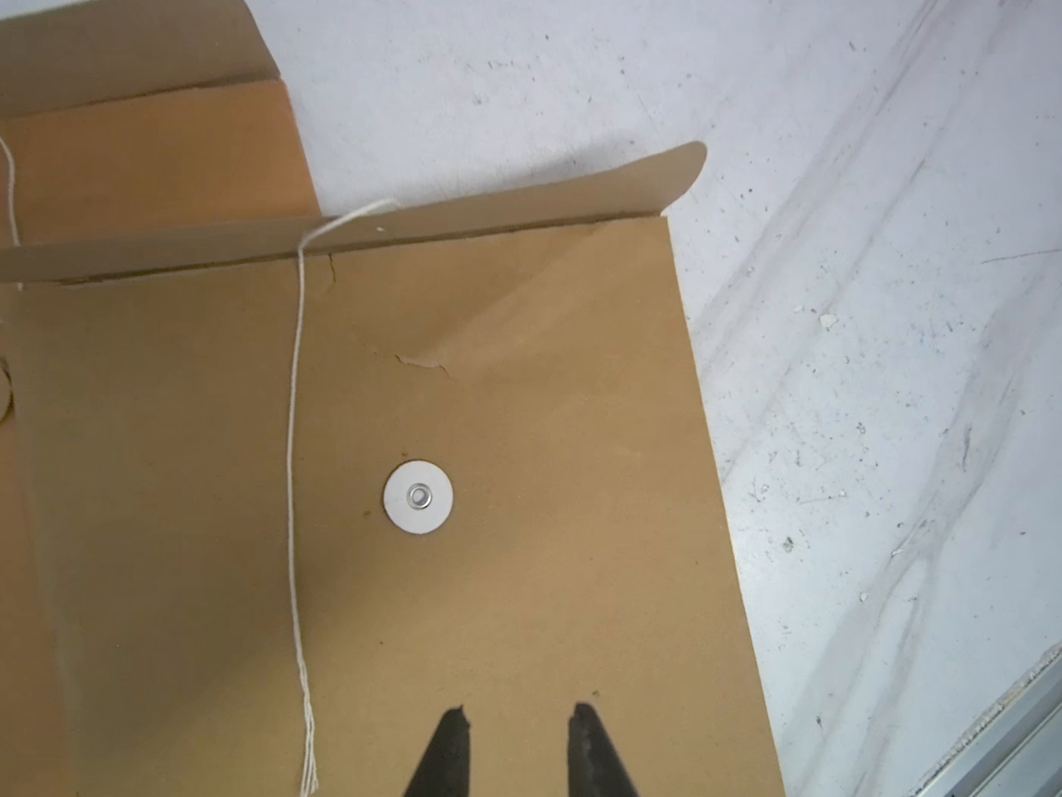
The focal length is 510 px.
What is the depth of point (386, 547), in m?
0.175
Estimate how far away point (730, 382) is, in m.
0.217
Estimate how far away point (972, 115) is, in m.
0.257
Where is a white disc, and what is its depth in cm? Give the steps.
Location: (420, 488)
Opposite edges: (383, 497), (452, 497)
Size in pixels = 452 - 383 = 69 px
True size ≈ 2.4 cm
Distance = focal length * true size / size in pixels = 510 * 2.4 / 69 = 17.7 cm
